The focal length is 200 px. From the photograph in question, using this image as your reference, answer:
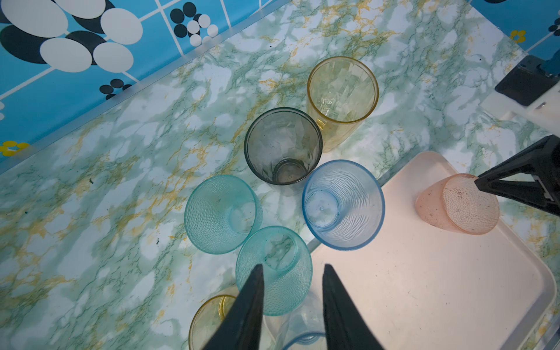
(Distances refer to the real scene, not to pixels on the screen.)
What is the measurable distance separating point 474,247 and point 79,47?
703mm

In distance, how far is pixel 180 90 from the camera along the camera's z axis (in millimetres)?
379

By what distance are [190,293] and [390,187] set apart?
0.356 m

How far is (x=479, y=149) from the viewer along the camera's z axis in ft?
1.177

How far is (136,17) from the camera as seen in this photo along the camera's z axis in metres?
0.331

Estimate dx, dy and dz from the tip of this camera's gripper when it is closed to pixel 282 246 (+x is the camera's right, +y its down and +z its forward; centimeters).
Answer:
(-1.0, 3.3, 11.5)

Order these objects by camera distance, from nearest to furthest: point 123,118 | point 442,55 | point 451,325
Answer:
point 451,325 < point 123,118 < point 442,55

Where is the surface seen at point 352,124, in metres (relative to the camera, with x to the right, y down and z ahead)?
(0.065, -0.039, 0.214)

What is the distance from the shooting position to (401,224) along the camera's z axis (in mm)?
322

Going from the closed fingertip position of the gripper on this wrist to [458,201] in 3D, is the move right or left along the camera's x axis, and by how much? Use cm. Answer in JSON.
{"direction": "right", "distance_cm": 21.5}

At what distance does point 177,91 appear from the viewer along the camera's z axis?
37.8 cm

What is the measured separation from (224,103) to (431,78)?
1.357 ft

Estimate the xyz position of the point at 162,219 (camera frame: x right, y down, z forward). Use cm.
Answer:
(-21.3, 8.7, 32.1)

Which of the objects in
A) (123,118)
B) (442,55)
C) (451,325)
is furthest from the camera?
(442,55)

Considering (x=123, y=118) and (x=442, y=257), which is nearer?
(x=442, y=257)

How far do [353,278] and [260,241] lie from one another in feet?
0.593

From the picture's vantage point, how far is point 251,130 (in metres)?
0.213

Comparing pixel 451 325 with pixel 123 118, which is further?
pixel 123 118

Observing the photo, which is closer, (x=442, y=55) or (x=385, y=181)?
(x=385, y=181)

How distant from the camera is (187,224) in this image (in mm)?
211

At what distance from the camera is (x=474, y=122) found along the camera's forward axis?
372 mm

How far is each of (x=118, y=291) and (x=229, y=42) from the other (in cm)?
45.0

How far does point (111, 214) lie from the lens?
0.321 meters

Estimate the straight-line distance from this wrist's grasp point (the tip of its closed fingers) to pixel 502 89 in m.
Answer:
0.256

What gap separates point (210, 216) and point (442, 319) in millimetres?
360

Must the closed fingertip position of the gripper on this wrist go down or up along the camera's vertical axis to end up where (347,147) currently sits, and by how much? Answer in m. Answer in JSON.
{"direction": "up", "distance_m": 0.076}

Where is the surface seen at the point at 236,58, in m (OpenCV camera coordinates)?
(-0.113, -0.198, 0.399)
